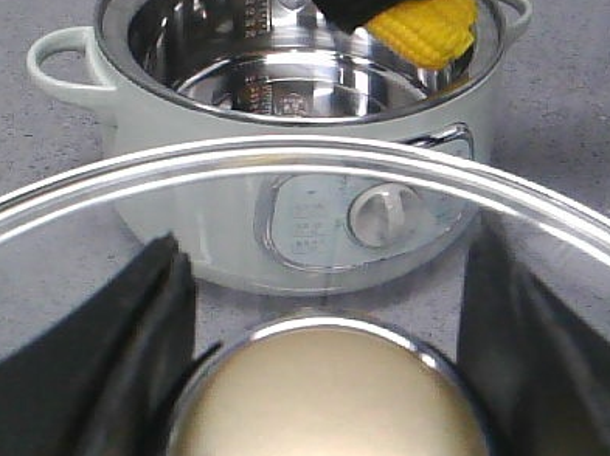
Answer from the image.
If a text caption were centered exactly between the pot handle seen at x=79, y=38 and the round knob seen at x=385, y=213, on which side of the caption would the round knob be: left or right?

right

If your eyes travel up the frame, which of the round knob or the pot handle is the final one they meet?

the pot handle

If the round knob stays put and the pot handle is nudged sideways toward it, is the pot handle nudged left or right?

right

